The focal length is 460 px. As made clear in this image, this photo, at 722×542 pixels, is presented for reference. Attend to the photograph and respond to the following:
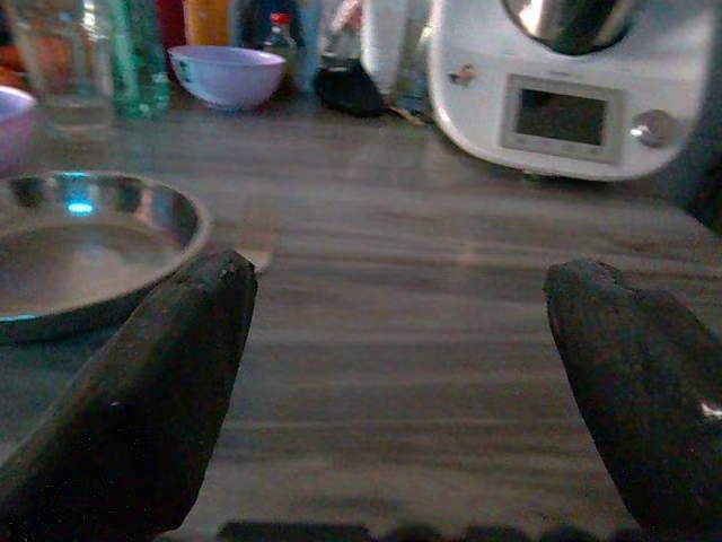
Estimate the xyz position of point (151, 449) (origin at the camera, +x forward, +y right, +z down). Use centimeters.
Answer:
(6.1, -2.8, 2.5)

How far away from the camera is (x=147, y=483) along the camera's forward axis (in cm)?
6.2

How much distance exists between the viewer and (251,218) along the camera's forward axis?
331 mm

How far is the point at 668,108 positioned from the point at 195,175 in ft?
1.52

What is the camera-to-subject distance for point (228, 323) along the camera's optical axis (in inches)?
3.32

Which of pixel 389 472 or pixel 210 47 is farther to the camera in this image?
pixel 210 47

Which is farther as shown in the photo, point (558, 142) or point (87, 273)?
point (558, 142)

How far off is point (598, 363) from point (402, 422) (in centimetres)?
12.1

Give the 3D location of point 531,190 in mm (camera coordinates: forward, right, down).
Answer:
(457, 173, -76)

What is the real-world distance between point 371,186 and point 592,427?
1.151 ft

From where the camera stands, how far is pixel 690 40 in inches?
18.34

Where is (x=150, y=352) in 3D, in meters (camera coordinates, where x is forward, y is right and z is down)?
(0.063, -0.029, 0.012)

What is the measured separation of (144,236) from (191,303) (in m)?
0.24

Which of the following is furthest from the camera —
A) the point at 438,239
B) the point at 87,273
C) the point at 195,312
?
the point at 438,239

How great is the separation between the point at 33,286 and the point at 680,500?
276mm

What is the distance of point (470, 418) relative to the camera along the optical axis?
0.631 ft

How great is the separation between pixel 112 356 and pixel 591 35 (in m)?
0.55

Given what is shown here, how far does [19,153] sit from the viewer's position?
0.935 feet

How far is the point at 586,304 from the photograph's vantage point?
84 millimetres

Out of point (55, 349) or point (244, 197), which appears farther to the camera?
point (244, 197)

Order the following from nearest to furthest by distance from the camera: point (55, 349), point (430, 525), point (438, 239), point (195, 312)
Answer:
point (195, 312) → point (430, 525) → point (55, 349) → point (438, 239)

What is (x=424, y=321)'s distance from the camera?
0.25m

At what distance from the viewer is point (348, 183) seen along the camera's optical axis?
1.371 ft
